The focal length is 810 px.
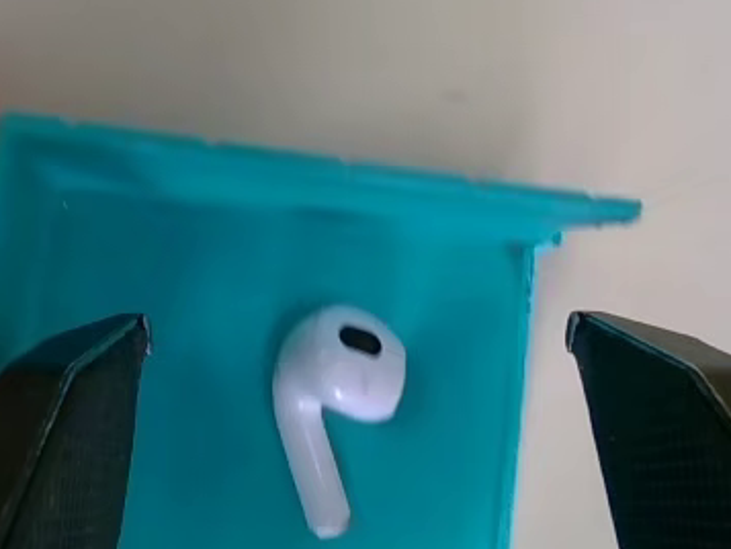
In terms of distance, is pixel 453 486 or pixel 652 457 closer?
pixel 652 457

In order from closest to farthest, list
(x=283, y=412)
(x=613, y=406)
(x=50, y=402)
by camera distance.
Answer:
1. (x=50, y=402)
2. (x=613, y=406)
3. (x=283, y=412)

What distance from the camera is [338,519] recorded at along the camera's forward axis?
0.393 ft

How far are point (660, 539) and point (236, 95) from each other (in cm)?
8.5

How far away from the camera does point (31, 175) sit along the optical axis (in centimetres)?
10.2

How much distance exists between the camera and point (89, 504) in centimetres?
7.4

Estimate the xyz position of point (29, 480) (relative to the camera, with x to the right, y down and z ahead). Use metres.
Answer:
(-0.026, 0.016, 0.061)

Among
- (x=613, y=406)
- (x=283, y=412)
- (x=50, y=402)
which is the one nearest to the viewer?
(x=50, y=402)

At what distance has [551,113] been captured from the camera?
13.8cm

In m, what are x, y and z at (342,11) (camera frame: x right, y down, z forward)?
(-0.004, -0.043, 0.131)

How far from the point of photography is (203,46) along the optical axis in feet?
0.41

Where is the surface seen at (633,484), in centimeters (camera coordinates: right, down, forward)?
(2.7, 2.2, 8.5)

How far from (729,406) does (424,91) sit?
0.08 meters

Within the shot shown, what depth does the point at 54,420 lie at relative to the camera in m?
0.07

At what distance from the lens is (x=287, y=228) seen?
0.12 metres

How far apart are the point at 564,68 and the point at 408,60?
2.7 cm

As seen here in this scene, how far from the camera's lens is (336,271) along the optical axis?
0.12 meters

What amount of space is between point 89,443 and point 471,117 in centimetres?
8.5

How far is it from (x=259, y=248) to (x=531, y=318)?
4.5 centimetres

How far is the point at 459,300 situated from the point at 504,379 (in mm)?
14

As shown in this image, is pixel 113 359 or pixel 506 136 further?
pixel 506 136

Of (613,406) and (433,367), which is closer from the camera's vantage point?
(613,406)

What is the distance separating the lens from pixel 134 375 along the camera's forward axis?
0.304 feet
